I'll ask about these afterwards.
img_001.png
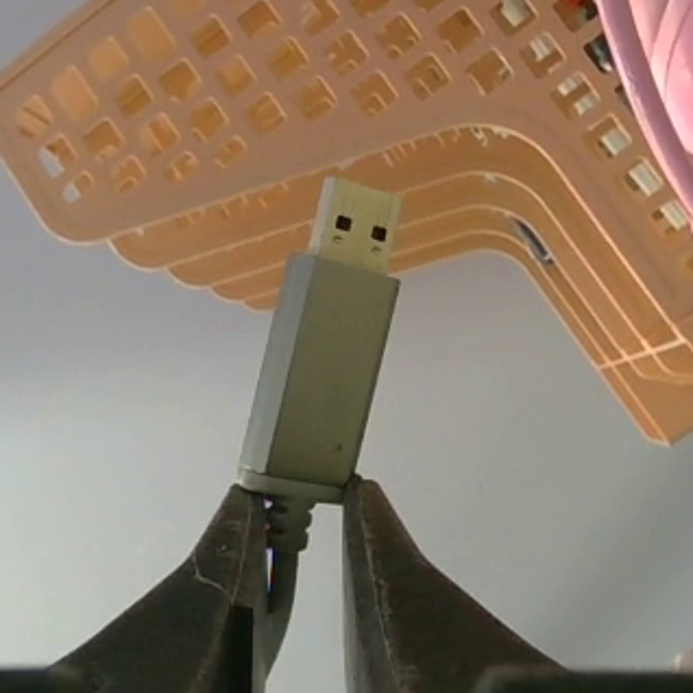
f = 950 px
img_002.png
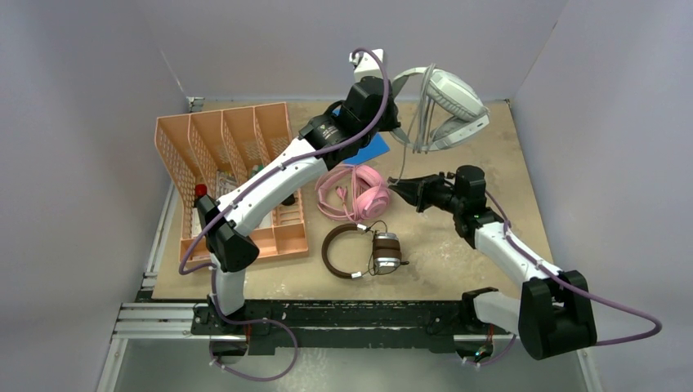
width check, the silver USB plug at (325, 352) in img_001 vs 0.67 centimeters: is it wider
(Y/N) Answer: Y
